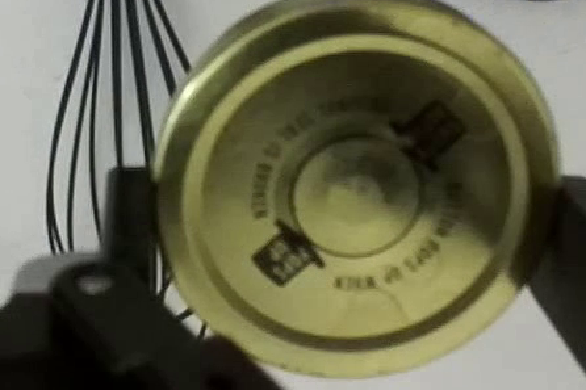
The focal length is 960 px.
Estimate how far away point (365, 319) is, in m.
0.165
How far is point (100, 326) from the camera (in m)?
0.111
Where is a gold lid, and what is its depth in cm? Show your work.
Position in the image: (356, 152)
Edge pixels: (159, 140), (547, 223)
Apparent span = √((547 - 159)² + (223 - 140)²) = 397 px
Actual span ≈ 6.6 cm
Distance from the camera = focal length · actual span / apparent span = 960 · 6.6 / 397 = 16.0 cm
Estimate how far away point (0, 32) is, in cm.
34.1
